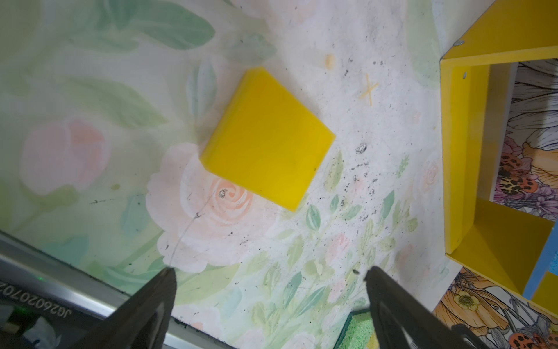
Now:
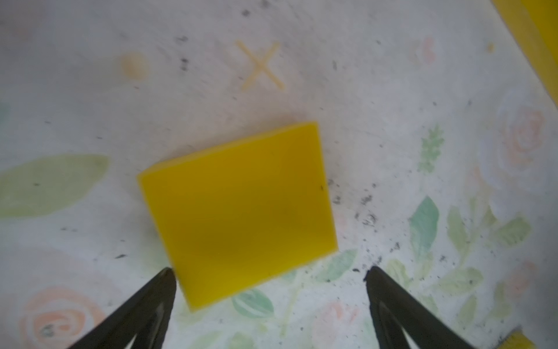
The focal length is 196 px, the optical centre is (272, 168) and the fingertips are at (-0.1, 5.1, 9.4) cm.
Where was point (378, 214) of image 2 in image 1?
[375, 190]
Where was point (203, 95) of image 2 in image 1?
[345, 92]
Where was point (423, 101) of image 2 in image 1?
[408, 140]
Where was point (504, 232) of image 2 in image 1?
[409, 223]
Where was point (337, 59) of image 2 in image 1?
[392, 103]
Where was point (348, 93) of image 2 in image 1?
[389, 122]
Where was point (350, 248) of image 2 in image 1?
[359, 204]
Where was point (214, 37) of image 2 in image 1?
[361, 67]
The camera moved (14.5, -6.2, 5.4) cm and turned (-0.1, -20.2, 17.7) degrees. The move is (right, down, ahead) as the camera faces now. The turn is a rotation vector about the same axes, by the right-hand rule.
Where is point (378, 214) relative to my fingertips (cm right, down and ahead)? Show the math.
In image 1: (375, 190)
Lens distortion: small
Without the rotation = (375, 190) rotated by (0.1, 20.2, -17.7) degrees = (491, 141)
Shift in x = 491 - 378 = 113 px
Pixels from centre = 491 - 272 = 219 px
Depth = (focal length × move right - pixels from centre × move ahead) / shift = (196 × 14.5 - 219 × 5.4) / 113 = (2842 - 1182.6) / 113 = 1659.4 / 113 = 14.7 cm
Right of the camera ≈ 8.0 cm
Down from the camera ≈ 3.3 cm
From the fingertips = (right, down, depth) - fingertips = (8.0, 3.3, 14.7) - (-0.1, 5.1, 9.4) = (8.1, -1.8, 5.3) cm
Would the fingertips close on that exact spot? no
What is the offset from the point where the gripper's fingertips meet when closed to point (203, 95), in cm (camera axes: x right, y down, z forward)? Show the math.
In image 1: (345, 92)
Lens distortion: small
Without the rotation = (345, 92) rotated by (0.1, 20.2, -17.7) degrees = (403, 42)
Shift in x = 403 - 203 = 200 px
Pixels from centre = 403 - 272 = 131 px
Depth = (focal length × move right - pixels from centre × move ahead) / shift = (196 × 14.5 - 131 × 5.4) / 200 = (2842 - 707.4) / 200 = 2134.6 / 200 = 10.7 cm
Right of the camera ≈ -3.8 cm
Down from the camera ≈ -3.7 cm
From the fingertips = (right, down, depth) - fingertips = (-3.8, -3.7, 10.7) - (-0.1, 5.1, 9.4) = (-3.7, -8.8, 1.3) cm
Would the fingertips close on that exact spot? no
